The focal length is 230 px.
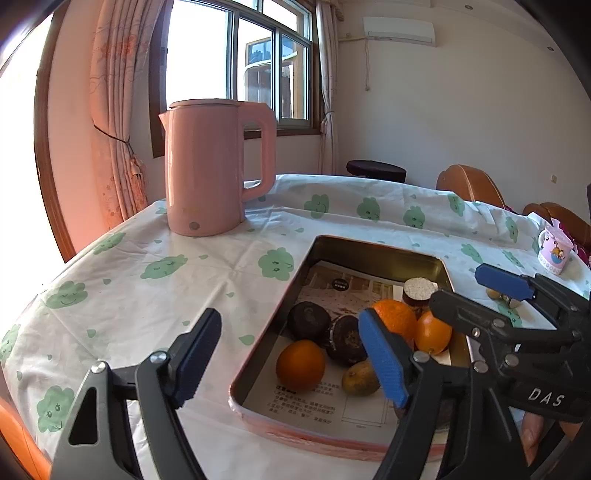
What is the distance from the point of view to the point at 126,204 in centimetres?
69.2

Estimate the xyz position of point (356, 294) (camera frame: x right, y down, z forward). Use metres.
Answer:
(0.072, 0.044, 0.233)

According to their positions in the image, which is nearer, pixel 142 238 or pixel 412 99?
pixel 142 238

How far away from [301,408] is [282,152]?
182.8cm

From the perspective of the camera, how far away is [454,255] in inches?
11.71

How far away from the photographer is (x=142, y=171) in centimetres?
70.2

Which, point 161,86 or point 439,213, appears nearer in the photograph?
point 439,213

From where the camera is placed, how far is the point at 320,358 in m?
0.140

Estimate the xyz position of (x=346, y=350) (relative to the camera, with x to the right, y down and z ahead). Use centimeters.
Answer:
(4.2, 7.1, 14.9)

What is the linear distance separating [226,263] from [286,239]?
99 millimetres

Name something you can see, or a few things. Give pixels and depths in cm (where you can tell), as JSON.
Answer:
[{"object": "small patterned cup", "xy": [554, 251]}, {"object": "tall pink kettle", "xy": [207, 166], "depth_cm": 30.2}, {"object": "open metal tin", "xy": [384, 254], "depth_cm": 23.5}]

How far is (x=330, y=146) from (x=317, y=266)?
2242 mm

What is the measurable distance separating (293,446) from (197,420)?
0.222ft

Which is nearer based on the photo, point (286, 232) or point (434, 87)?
point (286, 232)

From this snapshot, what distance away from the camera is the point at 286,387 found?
14.3 cm

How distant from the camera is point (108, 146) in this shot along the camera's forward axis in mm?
561

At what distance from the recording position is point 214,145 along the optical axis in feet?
0.956

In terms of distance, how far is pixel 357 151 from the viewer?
2.310m
